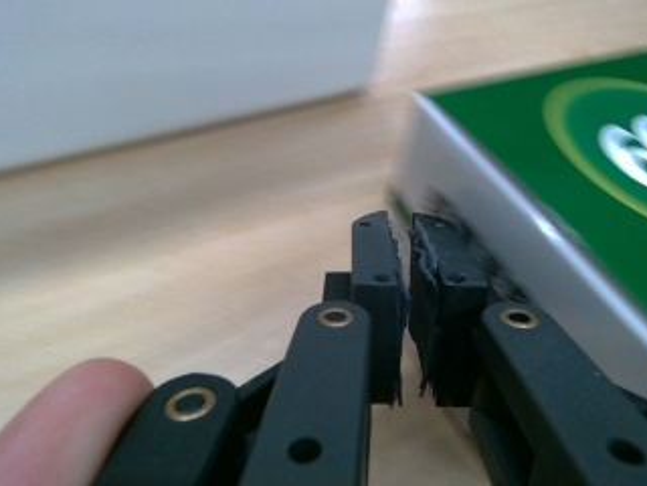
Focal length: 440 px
Input: Please estimate how far the spot at <619, 90> lies from the spot at <300, 264>. (in centimetres) Format: JSON
Output: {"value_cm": 10.8}
Input: Need depth of the spot at <300, 264> from the camera. (in centimetres) Format: JSON
Output: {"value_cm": 15.8}
Input: Now find how far the spot at <91, 252> is from the spot at <524, 191>. (in centimetres) Format: JSON
Output: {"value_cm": 13.8}
